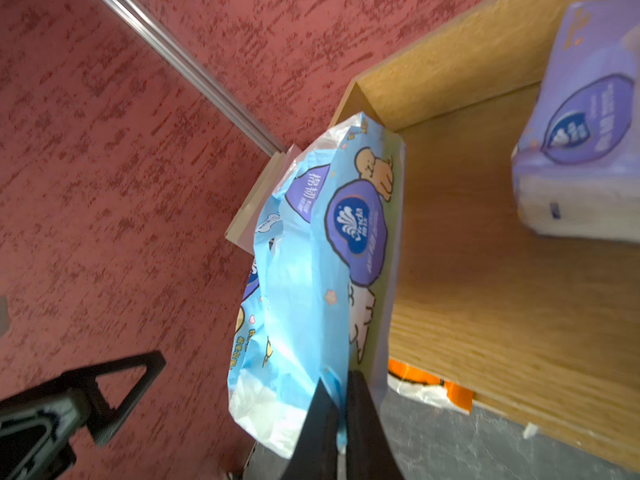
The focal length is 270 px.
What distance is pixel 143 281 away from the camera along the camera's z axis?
0.58 m

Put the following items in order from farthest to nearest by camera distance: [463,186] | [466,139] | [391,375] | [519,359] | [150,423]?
1. [150,423]
2. [391,375]
3. [466,139]
4. [463,186]
5. [519,359]

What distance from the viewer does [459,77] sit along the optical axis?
0.829ft

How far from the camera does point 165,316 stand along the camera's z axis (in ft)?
2.00

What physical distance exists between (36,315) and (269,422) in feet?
1.96

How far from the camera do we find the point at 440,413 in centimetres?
44.1

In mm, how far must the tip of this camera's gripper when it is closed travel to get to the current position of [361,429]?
27

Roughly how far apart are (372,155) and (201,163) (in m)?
0.61

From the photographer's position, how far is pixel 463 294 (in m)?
0.19

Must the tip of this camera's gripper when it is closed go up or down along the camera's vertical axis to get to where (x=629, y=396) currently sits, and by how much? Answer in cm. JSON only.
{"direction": "down", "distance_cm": 1.8}

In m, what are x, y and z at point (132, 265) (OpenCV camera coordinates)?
(-0.374, 0.047, 0.571)

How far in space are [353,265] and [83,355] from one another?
25.53 inches

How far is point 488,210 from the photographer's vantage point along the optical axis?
203 mm

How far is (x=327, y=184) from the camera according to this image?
114mm

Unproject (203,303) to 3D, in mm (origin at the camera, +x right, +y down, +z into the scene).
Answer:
(-272, 138, 657)

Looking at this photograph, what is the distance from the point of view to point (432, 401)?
253 mm

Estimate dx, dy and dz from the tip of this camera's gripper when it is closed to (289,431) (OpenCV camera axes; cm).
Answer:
(-1.9, 1.7, 0.6)

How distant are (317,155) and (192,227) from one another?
0.58m

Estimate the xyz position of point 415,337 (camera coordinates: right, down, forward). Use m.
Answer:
(0.072, 0.067, 0.197)

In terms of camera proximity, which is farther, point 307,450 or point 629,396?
point 629,396

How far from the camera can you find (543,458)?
33.4cm

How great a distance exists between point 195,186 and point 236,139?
0.15 metres

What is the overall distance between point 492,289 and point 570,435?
0.08 metres

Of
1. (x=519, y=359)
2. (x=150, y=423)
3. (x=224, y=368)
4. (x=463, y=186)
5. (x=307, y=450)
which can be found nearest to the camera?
(x=307, y=450)

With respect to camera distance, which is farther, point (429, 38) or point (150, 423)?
point (150, 423)

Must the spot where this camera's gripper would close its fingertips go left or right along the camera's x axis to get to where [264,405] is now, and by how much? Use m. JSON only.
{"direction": "left", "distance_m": 0.030}

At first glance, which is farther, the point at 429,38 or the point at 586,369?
the point at 429,38
